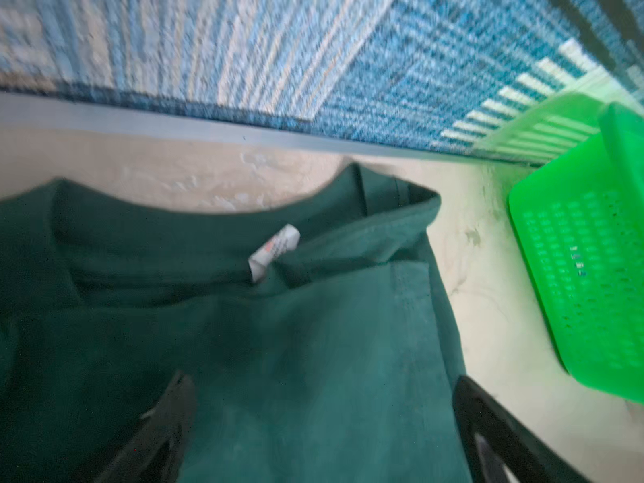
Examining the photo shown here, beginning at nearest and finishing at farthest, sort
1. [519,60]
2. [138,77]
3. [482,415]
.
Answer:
[482,415] → [138,77] → [519,60]

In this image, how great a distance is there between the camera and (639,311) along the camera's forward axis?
0.652 ft

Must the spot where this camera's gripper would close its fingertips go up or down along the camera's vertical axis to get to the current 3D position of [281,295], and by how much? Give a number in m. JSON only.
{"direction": "up", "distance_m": 0.025}

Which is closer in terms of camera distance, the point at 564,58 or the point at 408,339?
the point at 408,339

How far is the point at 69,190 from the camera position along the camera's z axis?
0.343 feet

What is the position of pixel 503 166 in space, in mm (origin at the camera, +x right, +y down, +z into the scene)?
(202, -78, 296)

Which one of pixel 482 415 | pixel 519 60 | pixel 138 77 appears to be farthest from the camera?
pixel 519 60

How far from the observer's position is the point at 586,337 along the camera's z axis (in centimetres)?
22.9

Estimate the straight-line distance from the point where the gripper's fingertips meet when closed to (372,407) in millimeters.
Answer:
55

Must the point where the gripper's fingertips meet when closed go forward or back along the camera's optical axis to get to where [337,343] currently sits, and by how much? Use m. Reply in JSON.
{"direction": "forward", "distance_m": 0.038}

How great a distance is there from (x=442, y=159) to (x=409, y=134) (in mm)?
45

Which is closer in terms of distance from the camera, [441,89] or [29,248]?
[29,248]

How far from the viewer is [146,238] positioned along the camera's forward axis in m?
0.11

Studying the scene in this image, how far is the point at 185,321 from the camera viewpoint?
0.11 m

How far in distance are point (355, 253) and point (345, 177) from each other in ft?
0.17

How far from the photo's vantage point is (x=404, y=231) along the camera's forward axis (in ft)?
0.59

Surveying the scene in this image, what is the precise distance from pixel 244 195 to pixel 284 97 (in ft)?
0.21

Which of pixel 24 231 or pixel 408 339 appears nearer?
pixel 24 231

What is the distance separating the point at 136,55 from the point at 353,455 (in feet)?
0.65

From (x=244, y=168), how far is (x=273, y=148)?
0.03 meters

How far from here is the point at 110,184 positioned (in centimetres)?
11.3

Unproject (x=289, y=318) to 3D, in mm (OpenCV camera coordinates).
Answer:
(-15, 33, 127)

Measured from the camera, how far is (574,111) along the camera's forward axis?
25.1 centimetres

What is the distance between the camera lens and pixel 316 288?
0.443ft

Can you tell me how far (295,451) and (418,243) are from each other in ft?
0.44

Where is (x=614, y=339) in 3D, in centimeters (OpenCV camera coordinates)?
(23.2, 7.2, 21.3)

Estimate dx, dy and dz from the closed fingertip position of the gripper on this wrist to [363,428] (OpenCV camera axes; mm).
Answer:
(19, 35, 35)
